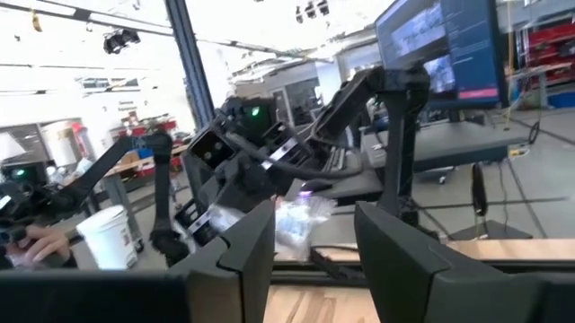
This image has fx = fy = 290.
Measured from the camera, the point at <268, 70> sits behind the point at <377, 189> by 13.6 feet.
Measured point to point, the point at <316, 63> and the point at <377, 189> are 14.9 feet apart.
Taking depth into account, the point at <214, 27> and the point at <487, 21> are 15.5 feet apart.
